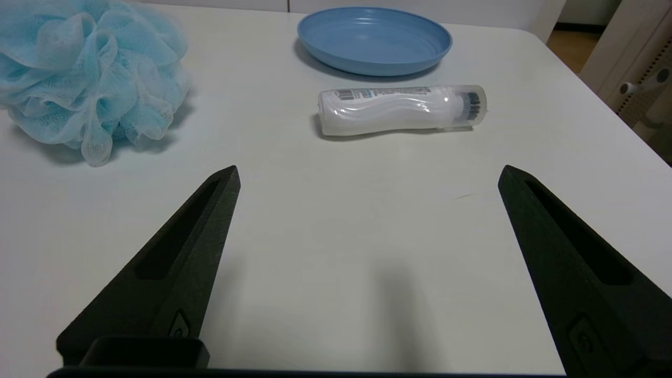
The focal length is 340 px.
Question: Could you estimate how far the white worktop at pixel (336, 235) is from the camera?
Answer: 23.2 cm

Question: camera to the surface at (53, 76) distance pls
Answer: 22.6 cm

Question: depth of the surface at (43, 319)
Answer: 18.1 cm

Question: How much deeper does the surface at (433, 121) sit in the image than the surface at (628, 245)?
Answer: 7.2 cm

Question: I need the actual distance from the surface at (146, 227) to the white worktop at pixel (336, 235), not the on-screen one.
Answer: 12.8 cm

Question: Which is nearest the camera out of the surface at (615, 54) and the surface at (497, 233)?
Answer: the surface at (497, 233)

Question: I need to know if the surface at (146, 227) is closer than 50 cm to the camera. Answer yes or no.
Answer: yes

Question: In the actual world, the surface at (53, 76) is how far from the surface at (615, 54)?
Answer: 148.0 cm

